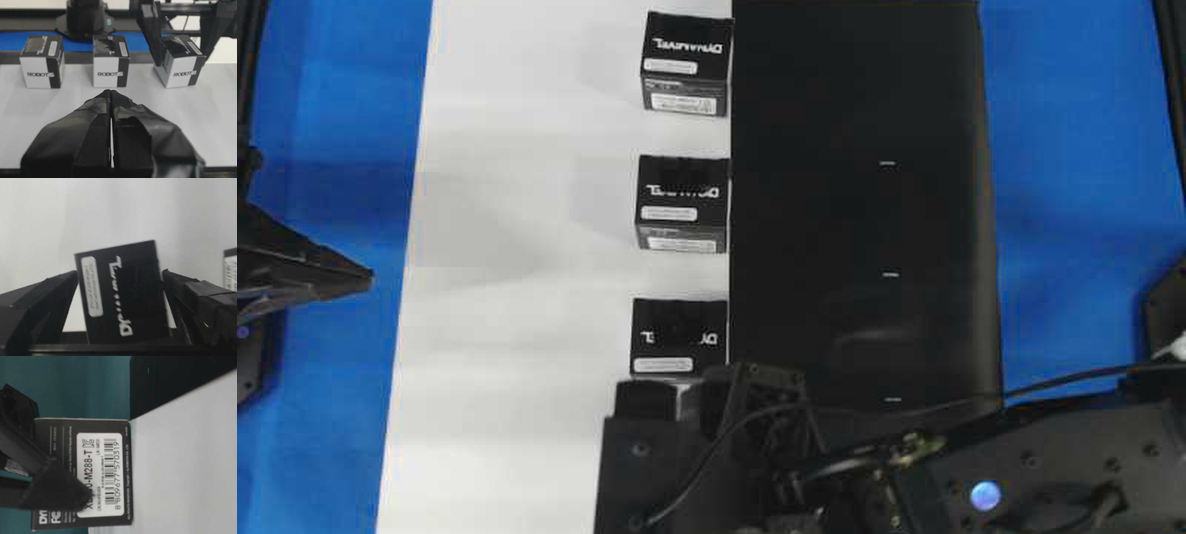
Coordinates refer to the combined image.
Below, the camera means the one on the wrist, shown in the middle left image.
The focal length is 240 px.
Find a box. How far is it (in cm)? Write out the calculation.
Pixel: (122, 293)
Endpoints: (114, 246), (129, 342)
Size in pixels = sqrt((129 - 114)^2 + (342 - 246)^2) = 97 px
Real size ≈ 5.9 cm
Depth = focal length * real size / size in pixels = 240 * 5.9 / 97 = 14.6 cm
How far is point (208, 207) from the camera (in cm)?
20.0
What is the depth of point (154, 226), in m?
0.203
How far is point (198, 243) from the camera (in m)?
0.201
